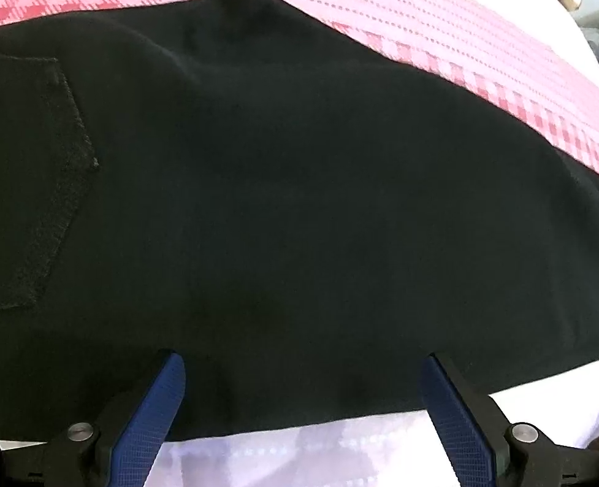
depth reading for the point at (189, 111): 0.16 meters
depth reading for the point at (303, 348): 0.16 meters
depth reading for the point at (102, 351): 0.13 meters
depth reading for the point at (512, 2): 0.36 meters
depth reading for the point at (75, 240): 0.13 meters
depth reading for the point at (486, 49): 0.29 meters
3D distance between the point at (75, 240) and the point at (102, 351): 0.04 meters
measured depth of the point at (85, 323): 0.13 meters
